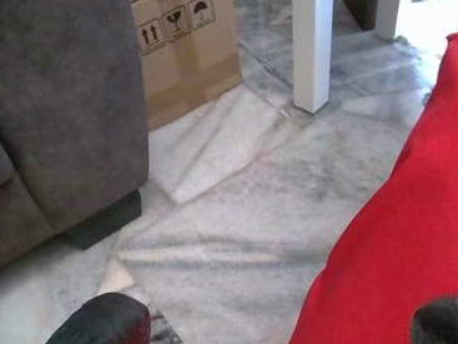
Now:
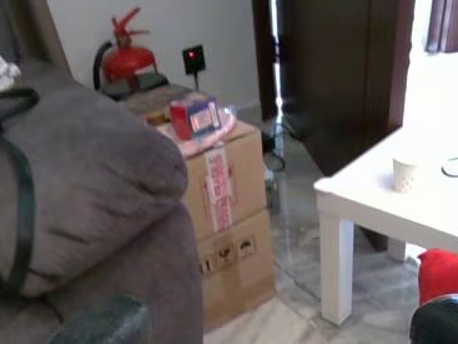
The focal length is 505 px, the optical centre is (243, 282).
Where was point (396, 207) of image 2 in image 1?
out of view
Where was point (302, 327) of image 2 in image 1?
[271, 116]
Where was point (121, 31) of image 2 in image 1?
out of view
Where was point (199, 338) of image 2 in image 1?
[141, 111]
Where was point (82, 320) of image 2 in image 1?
on the gripper
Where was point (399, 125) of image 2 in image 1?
out of view
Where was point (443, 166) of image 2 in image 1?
out of view
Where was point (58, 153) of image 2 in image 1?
out of view
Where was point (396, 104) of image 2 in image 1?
out of view
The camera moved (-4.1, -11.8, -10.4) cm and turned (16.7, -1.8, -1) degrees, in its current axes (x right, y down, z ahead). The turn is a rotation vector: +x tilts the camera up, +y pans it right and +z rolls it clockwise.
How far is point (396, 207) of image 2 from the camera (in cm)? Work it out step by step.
Match in image 1: out of view, so can't triangulate
Depth by eye ≈ 82.2 cm
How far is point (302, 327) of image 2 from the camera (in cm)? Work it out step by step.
Match in image 1: (271, 116)
Lens distortion: small
Corrected for the turn = (271, 116) rotated by (-16.7, 1.8, 1) degrees = (287, 269)
Shift in y = 269 - 327 = -58 px
Pixels from centre = 269 - 282 = -13 px
Depth = (focal length * move down - pixels from centre * move ahead) / shift = (505 * (-11.8) - (-13) * (-10.4)) / (-58) = (-5959 - 135.2) / (-58) = -6094.2 / (-58) = 105.1 cm
